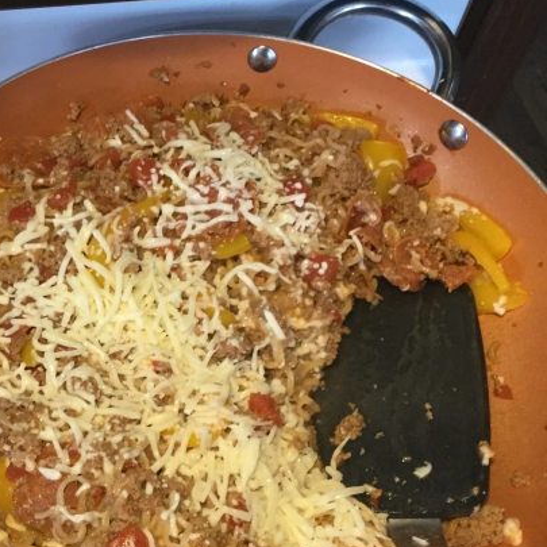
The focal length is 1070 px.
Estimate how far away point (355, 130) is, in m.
0.489
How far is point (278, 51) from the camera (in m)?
0.478
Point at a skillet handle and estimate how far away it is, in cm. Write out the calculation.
Pixel: (397, 14)
Edges: (318, 4), (459, 57)
Size in the image = sqrt((459 - 318)^2 + (57 - 4)^2) = 151 px
True size: about 6.7 cm
Distance from the camera = focal length * true size / size in the image = 1070 * 6.7 / 151 = 47.5 cm
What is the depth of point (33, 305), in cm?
44.5
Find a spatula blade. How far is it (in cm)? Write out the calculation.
Pixel: (412, 401)
Edges: (401, 291), (420, 515)
Size in the image = sqrt((420 - 401)^2 + (515 - 291)^2) = 225 px
True size: about 9.6 cm
Distance from the camera = focal length * true size / size in the image = 1070 * 9.6 / 225 = 45.7 cm
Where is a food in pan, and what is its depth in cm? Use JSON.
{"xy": [168, 393], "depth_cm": 43.1}
